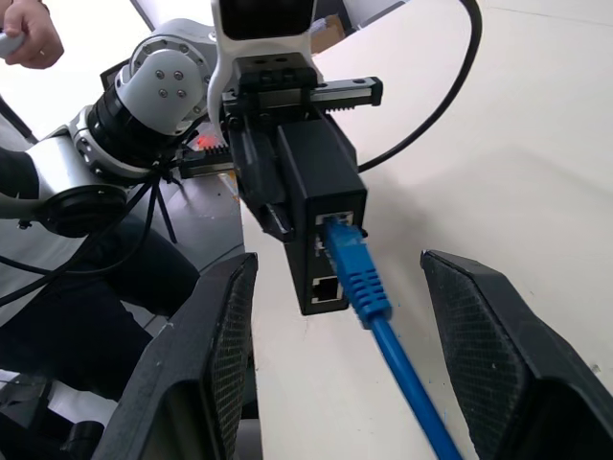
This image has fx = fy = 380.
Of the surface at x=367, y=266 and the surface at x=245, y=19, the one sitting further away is the surface at x=245, y=19.
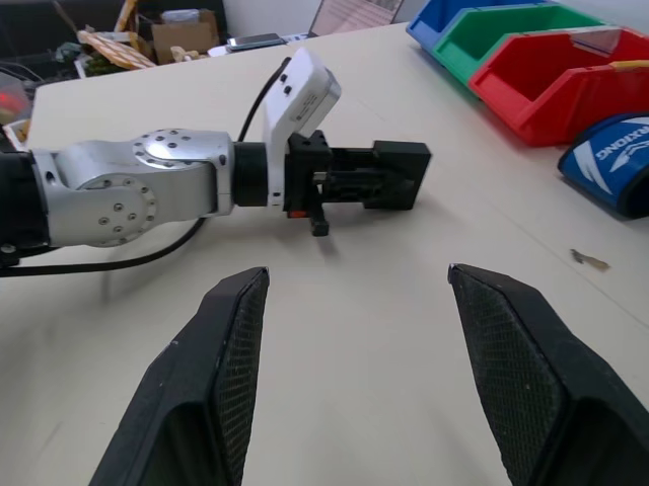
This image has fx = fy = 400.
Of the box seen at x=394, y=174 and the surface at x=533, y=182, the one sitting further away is the surface at x=533, y=182.
